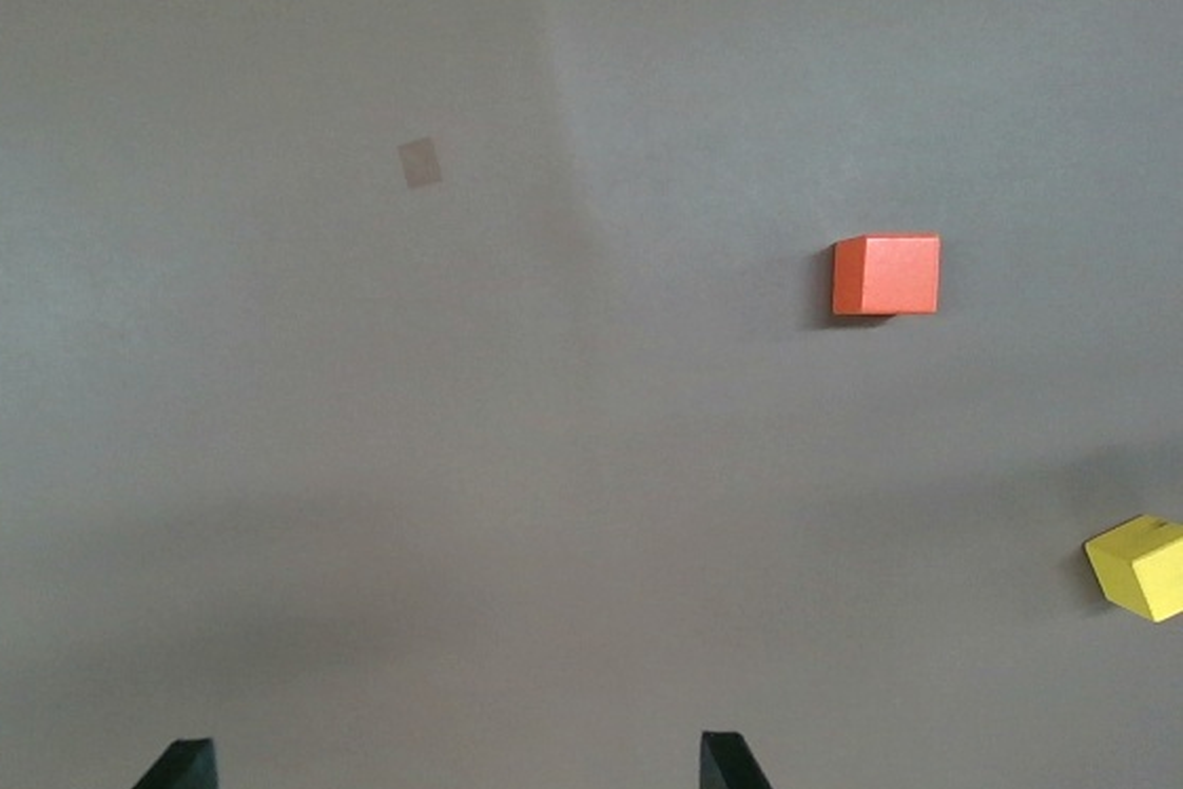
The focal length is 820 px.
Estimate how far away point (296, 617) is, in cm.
58.6
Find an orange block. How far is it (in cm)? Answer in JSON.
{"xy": [884, 268], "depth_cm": 51.1}
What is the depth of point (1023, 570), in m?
0.59
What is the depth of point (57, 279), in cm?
54.5
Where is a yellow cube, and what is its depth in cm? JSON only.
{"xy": [1133, 557], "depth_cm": 54.8}
